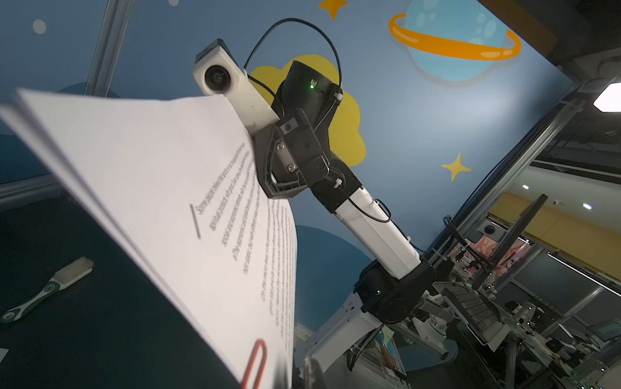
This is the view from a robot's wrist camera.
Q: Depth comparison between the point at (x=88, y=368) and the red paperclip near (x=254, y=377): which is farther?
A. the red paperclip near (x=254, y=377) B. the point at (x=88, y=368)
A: B. the point at (x=88, y=368)
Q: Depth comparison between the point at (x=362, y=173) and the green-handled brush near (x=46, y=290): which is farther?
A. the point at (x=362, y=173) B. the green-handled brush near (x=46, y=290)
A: A. the point at (x=362, y=173)
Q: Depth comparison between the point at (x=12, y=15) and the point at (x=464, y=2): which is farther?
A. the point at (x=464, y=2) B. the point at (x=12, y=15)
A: A. the point at (x=464, y=2)
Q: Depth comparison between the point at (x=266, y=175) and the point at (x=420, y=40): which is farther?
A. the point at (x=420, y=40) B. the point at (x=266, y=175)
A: A. the point at (x=420, y=40)
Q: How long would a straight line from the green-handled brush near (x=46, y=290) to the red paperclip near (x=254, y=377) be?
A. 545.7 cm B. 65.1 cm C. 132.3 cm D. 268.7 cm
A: B. 65.1 cm
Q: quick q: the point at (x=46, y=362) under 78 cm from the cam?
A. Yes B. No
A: A. Yes
